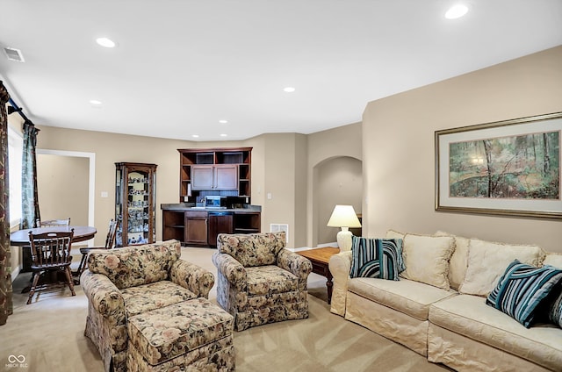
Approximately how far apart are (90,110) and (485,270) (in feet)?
18.2

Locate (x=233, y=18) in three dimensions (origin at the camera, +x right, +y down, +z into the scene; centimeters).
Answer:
(-35, -121, 211)

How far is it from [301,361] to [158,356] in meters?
1.13

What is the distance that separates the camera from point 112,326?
2.07 metres

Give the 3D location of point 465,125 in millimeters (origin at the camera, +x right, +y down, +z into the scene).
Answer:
(1962, -648, 3105)

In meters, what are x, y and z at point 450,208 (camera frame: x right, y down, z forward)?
(1.86, 0.25, 3.22)

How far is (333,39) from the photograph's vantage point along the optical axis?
2396mm

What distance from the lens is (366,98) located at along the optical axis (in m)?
3.94

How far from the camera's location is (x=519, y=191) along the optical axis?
276cm

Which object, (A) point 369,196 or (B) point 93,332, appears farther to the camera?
(A) point 369,196

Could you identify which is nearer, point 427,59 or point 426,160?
point 427,59

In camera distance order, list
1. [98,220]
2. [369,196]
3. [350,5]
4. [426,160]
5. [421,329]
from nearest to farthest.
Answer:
[350,5] → [421,329] → [426,160] → [369,196] → [98,220]

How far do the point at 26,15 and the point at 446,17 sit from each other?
3.00 metres

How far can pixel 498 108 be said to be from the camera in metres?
2.88

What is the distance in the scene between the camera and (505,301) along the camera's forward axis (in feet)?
7.24

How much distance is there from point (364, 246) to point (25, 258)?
5284 millimetres

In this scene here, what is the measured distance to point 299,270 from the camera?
3113mm

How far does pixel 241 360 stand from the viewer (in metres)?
2.35

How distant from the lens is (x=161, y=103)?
4.20 meters

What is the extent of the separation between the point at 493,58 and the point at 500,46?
0.81 feet

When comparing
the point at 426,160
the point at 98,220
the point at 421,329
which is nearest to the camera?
the point at 421,329

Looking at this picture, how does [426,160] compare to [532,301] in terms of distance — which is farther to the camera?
[426,160]

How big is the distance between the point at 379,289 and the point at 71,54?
3630 millimetres
